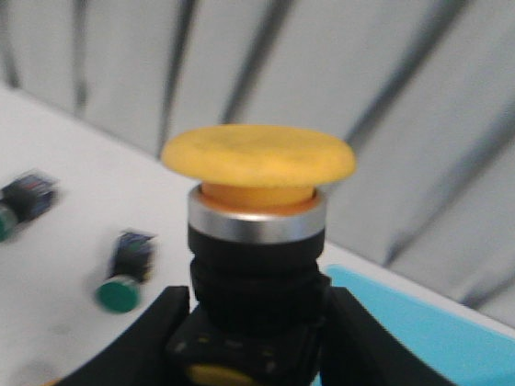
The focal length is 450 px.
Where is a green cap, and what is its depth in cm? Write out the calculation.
Pixel: (117, 293)
Opposite edges: (97, 294), (138, 294)
Span in pixels = 138 − 97 = 41 px
Actual span ≈ 3.7 cm
Depth = focal length × actual span ÷ span in pixels = 450 × 3.7 ÷ 41 = 40.6 cm
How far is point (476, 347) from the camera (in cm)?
42.7
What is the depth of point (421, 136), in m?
0.44
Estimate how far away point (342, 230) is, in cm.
56.3
